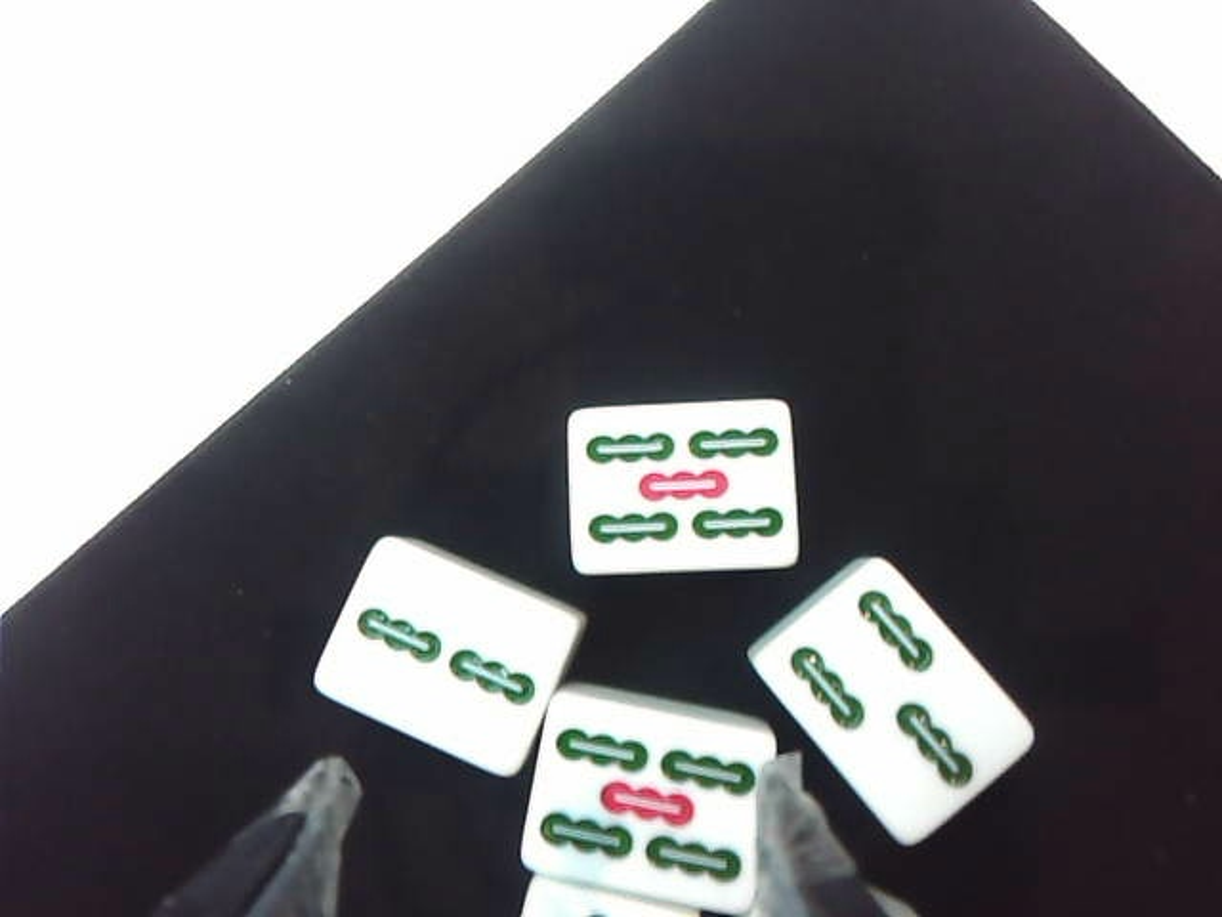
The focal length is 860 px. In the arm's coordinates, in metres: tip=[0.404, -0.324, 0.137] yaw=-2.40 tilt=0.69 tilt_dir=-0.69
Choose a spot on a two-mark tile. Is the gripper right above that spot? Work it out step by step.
Two-mark tile: pixel (449, 652)
Going straight down, the gripper lands at: (617, 730)
Offset right in the picture ≈ -0.032 m
Offset up in the picture ≈ 0.013 m
Picture right, in the arm's axes = (cos(yaw), sin(yaw)) = (cos(-2.40), sin(-2.40)) = (-0.737, -0.675)
Picture up, in the arm's axes = (-sin(yaw), cos(yaw)) = (0.675, -0.737)
Move = offset right * picture right + offset up * picture up = -0.032 * (-0.737, -0.675) + 0.013 * (0.675, -0.737) = (0.032, 0.012) m
Target = tip + move = (0.404, -0.324) + (0.032, 0.012) = (0.436, -0.312) m
Length of the move = sqrt(0.032^2 + 0.012^2) = 0.034 m
Lined up (within 0.02 m)? 0.034 >= 0.02, so no
